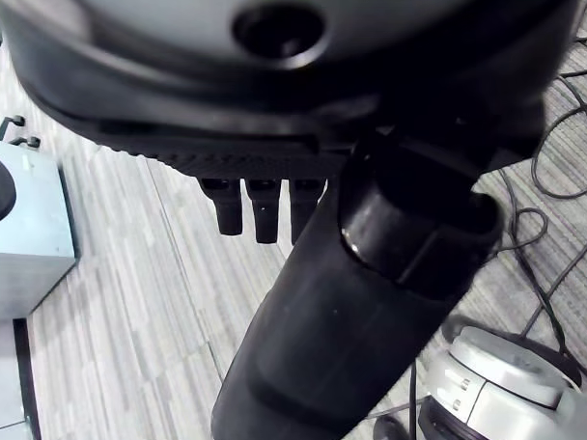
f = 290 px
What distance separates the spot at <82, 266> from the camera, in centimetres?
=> About 115.8 cm.
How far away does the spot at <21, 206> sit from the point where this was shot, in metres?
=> 1.141 m.
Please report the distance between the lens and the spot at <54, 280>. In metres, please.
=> Estimated at 1.205 m.
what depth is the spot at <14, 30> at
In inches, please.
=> 2.7 in from the camera.
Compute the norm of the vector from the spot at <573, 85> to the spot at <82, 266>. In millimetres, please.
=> 1518 mm
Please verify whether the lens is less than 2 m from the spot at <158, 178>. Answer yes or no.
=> yes
